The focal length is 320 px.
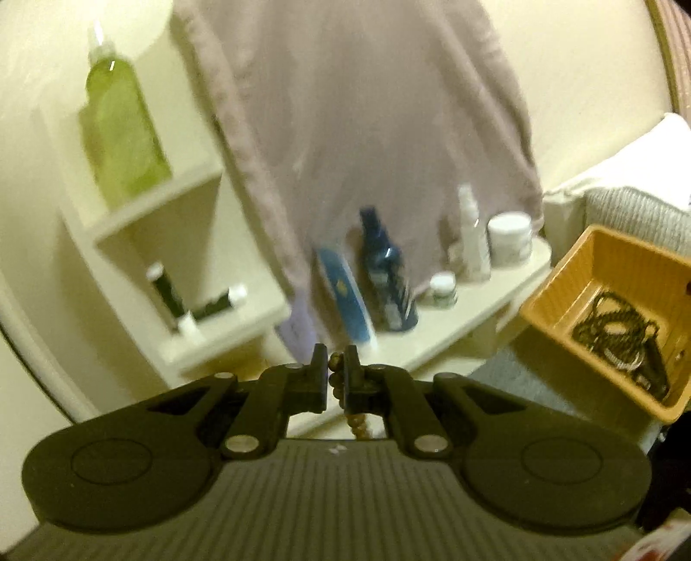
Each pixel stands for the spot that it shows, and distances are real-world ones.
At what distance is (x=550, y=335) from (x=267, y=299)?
1.033 feet

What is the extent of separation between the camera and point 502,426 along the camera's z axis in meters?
0.061

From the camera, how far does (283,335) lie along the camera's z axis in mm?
300

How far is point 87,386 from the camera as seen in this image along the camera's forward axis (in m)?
0.272

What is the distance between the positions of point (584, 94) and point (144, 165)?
33.59 inches

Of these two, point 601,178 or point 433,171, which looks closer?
point 433,171

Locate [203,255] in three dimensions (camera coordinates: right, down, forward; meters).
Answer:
(-0.132, -0.018, 0.300)

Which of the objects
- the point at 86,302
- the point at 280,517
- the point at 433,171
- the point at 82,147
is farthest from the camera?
the point at 433,171

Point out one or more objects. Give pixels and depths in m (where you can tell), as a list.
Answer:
- shelf [453, 319]: 0.349 m
- brown bead necklace [341, 389]

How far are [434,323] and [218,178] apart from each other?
277 mm

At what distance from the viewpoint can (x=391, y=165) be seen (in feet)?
1.091

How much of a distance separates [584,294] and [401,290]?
0.991 ft

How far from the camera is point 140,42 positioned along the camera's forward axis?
0.206 m

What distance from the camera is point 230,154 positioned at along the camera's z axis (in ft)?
0.903

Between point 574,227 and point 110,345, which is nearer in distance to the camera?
point 110,345

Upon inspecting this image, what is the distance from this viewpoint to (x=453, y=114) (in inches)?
13.35

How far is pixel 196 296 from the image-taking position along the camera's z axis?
0.308 m

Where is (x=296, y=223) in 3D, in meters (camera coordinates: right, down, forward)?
(-0.040, -0.049, 0.313)
